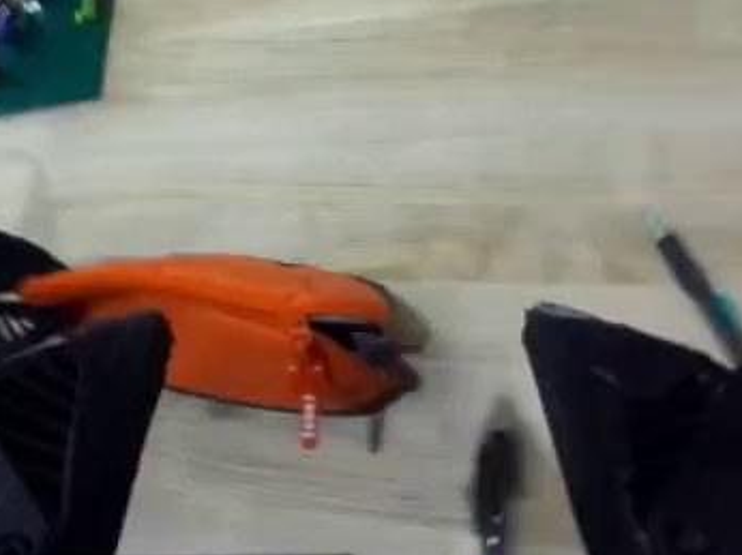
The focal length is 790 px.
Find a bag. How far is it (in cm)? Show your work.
Position in the image: (217, 324)
Endpoints: (106, 261), (402, 393)
Span in the image = √((402 − 106)² + (393 − 261)²) = 324 px
Physical span ≈ 18.0 cm
Depth = focal length × physical span ÷ span in the image = 790 × 18.0 ÷ 324 = 43.9 cm
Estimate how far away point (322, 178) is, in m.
0.51
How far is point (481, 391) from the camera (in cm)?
42.9
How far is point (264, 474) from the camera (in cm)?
46.2
